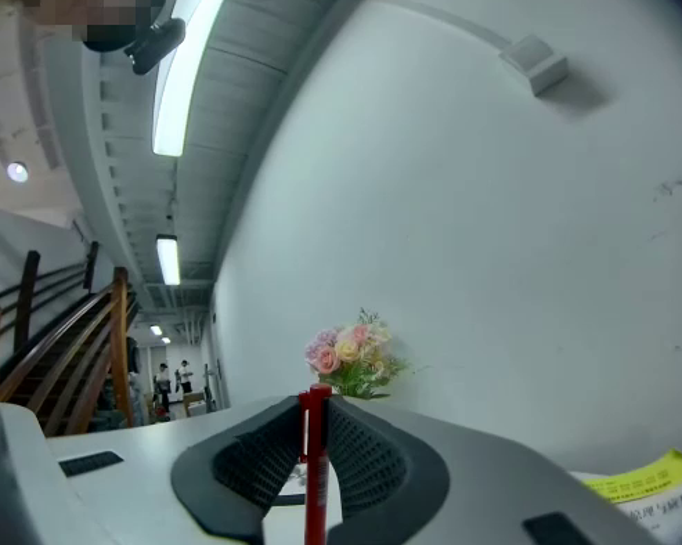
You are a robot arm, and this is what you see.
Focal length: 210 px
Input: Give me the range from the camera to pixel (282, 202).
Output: Roughly 94.7 centimetres from the viewpoint.
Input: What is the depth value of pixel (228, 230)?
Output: It's roughly 200.7 centimetres from the lens.
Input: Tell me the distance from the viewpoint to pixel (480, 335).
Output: That's 31.8 centimetres.
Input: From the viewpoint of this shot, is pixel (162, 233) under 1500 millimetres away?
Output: No.
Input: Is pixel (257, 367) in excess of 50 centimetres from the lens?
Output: Yes.
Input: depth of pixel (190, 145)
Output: 130.6 centimetres or so.
